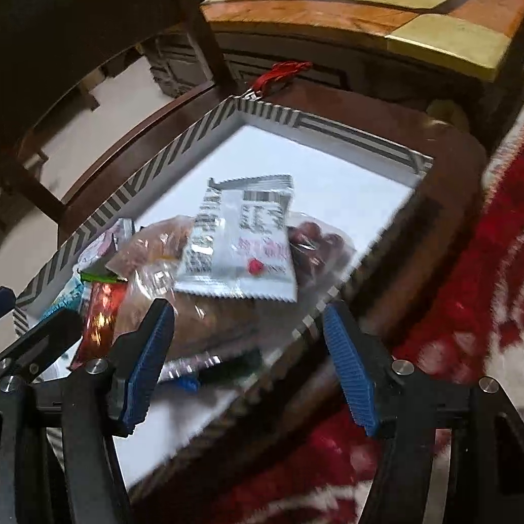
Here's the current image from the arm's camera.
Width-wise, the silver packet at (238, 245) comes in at 5.3cm.
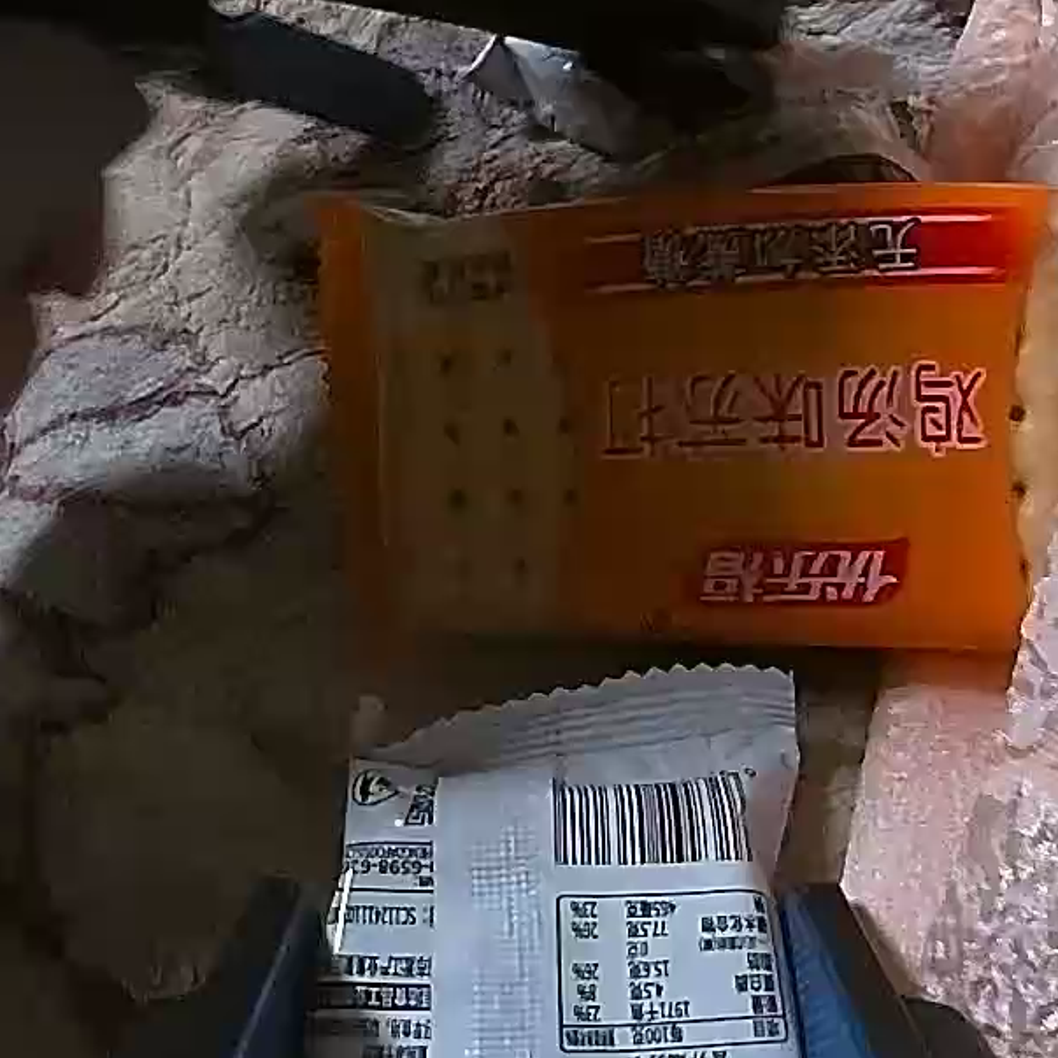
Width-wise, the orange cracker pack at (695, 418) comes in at 5.5cm.
